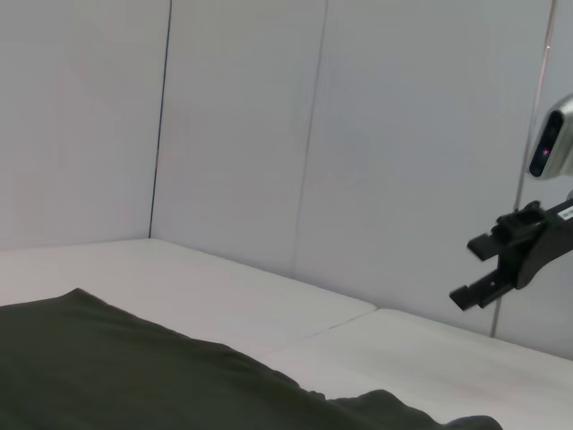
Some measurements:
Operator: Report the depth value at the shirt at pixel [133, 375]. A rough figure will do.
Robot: Approximately 21 inches.
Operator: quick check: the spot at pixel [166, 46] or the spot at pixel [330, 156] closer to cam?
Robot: The spot at pixel [330, 156].
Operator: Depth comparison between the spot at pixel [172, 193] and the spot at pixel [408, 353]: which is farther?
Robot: The spot at pixel [172, 193].
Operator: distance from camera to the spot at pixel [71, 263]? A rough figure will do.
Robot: Approximately 36 inches.
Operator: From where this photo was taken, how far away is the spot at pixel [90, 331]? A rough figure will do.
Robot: Approximately 25 inches.
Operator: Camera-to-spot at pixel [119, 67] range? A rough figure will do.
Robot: Approximately 42 inches.
